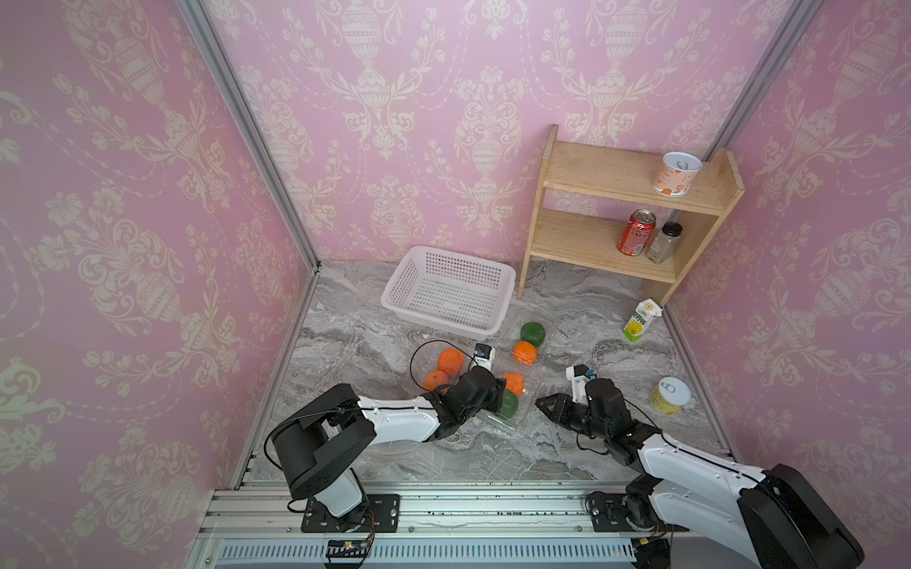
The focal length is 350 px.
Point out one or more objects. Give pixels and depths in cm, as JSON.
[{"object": "glass jar black lid", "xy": [659, 251], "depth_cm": 90.1}, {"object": "wooden two-tier shelf", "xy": [701, 189], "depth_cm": 77.6}, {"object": "white orange paper cup", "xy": [673, 178], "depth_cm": 72.6}, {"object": "aluminium rail frame", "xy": [520, 521], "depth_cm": 74.8}, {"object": "lemon drink carton", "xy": [649, 309], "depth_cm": 93.5}, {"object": "white plastic basket", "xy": [439, 288], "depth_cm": 114.7}]
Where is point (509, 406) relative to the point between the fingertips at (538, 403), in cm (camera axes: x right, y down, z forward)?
-7.4, -0.2, -2.4
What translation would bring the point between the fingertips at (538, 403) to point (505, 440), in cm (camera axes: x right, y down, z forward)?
-8.4, 8.3, -1.6
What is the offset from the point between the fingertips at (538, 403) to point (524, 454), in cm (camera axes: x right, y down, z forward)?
-4.1, 11.0, -3.7
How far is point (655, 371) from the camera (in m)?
0.97
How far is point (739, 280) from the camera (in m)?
0.88
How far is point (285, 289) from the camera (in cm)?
106.4
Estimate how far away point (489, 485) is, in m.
0.82
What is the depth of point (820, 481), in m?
0.68
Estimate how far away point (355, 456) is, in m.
0.47
